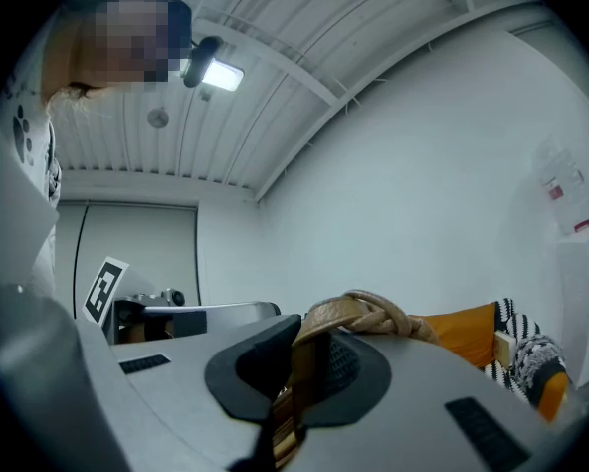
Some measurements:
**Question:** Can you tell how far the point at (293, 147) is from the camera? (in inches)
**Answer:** 73.4 in

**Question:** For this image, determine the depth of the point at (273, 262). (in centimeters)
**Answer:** 241.3 cm

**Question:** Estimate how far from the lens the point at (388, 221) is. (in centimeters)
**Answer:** 113.6 cm

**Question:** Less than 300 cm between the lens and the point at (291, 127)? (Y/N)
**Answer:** Y

